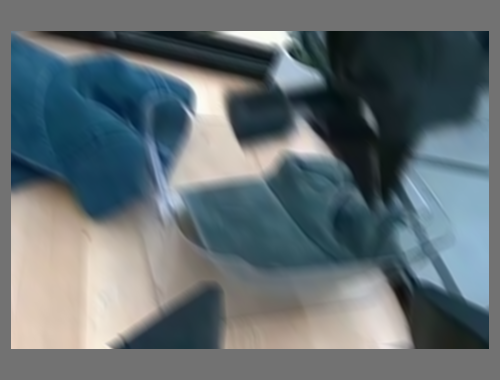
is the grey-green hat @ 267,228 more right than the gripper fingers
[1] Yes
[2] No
2
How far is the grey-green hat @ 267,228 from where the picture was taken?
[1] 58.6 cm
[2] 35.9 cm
2
